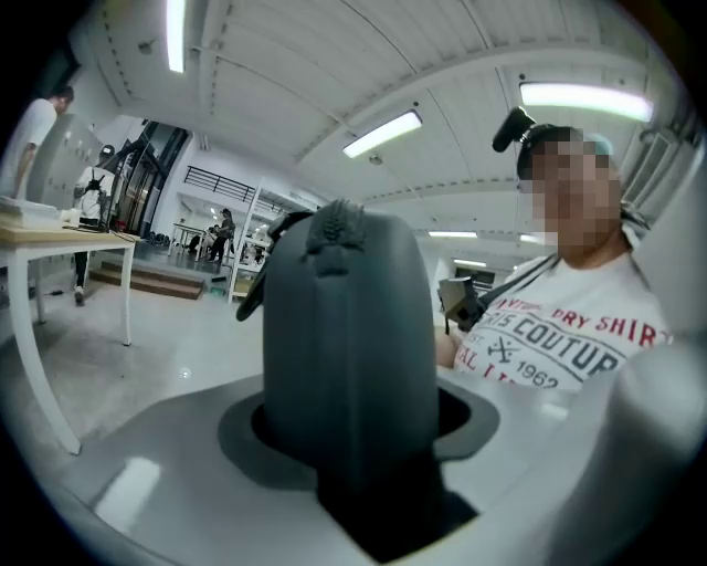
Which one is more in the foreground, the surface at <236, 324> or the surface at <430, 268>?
the surface at <236, 324>
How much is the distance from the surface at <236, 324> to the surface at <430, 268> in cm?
471 cm
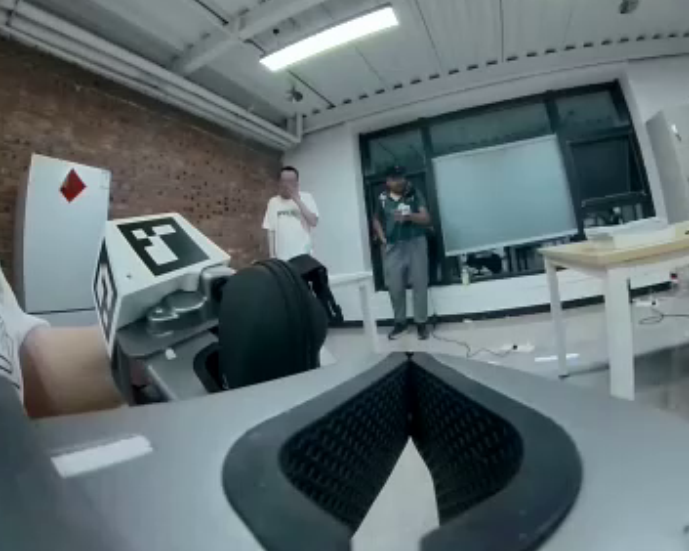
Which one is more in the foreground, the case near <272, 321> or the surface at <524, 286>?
the case near <272, 321>
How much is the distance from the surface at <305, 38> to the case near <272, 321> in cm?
278 cm
